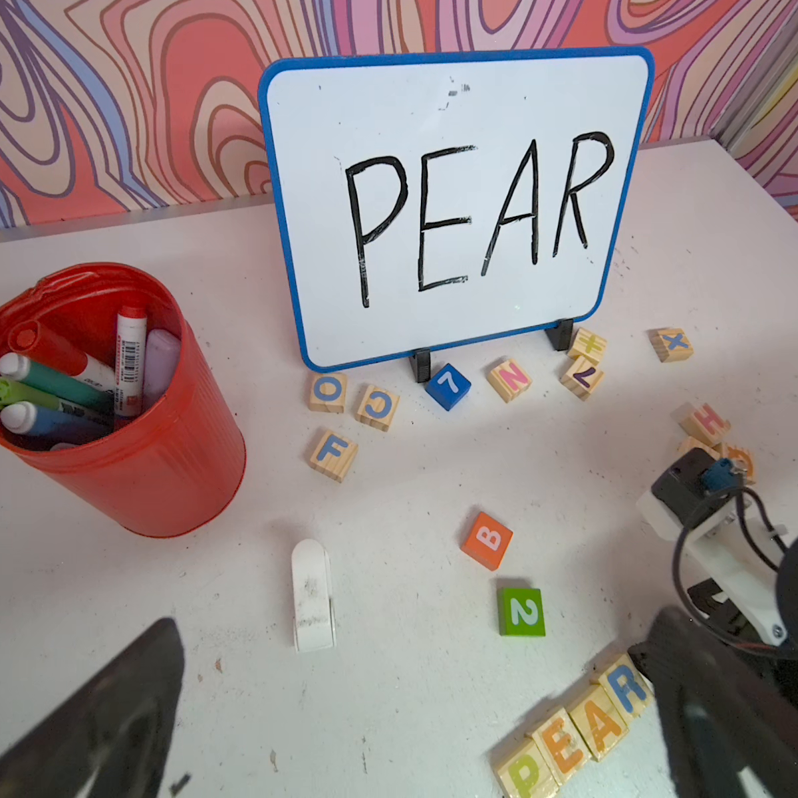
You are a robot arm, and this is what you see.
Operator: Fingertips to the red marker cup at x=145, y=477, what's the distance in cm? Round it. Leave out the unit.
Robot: 20
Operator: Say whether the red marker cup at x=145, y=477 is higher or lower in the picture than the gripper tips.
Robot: higher
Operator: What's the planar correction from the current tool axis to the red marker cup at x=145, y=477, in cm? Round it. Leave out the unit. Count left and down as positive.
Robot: +14, +6
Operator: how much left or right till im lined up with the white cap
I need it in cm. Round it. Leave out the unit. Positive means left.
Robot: +5
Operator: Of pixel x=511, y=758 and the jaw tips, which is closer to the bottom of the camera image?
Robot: pixel x=511, y=758
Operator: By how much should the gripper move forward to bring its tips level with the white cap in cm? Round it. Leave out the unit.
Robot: 14
